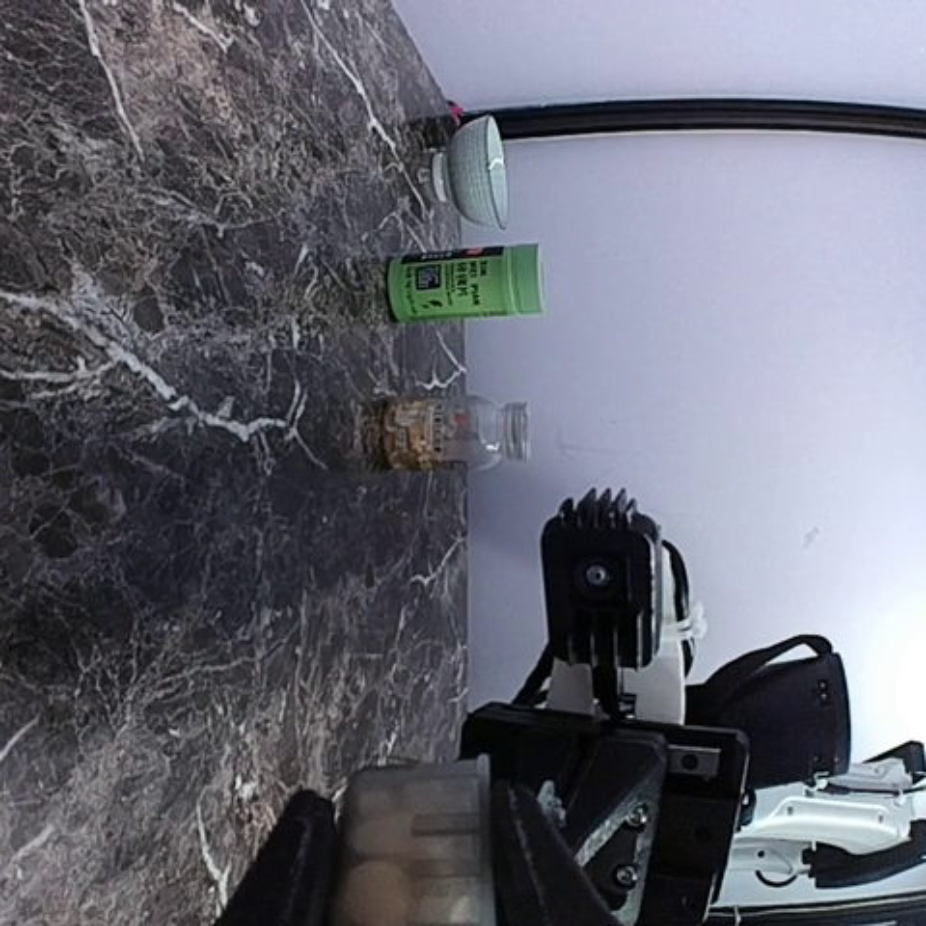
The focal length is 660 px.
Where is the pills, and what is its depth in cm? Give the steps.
Location: (404, 433)
Opposite edges: (379, 433), (527, 433)
Apparent size = 527 - 379 = 148 px
True size ≈ 9.8 cm
Distance = focal length * true size / apparent size = 660 * 9.8 / 148 = 43.7 cm
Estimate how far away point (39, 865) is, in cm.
15.1
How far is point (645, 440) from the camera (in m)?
0.71
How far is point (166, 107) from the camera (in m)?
0.21
